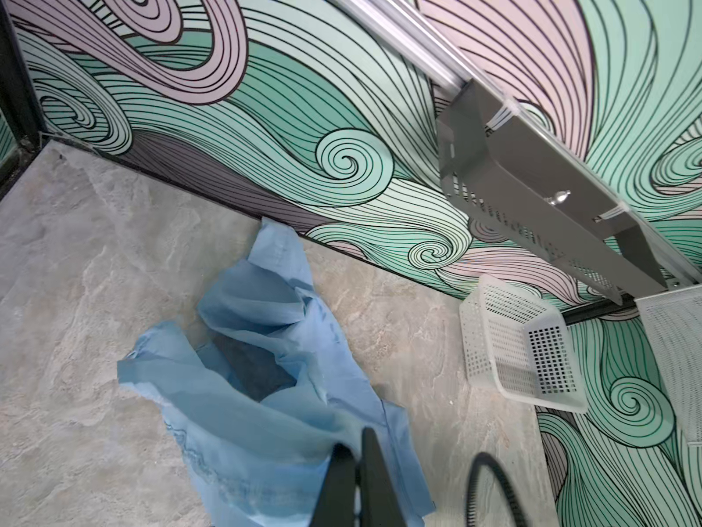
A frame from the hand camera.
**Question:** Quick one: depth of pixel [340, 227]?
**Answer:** 62.7 cm

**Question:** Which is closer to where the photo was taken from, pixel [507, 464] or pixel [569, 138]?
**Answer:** pixel [569, 138]

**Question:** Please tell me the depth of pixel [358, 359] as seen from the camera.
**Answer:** 56.7 cm

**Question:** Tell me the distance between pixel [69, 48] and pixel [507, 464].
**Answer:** 101.6 cm

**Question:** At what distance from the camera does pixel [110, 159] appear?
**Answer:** 51.1 cm

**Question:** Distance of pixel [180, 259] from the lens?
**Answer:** 47.6 cm

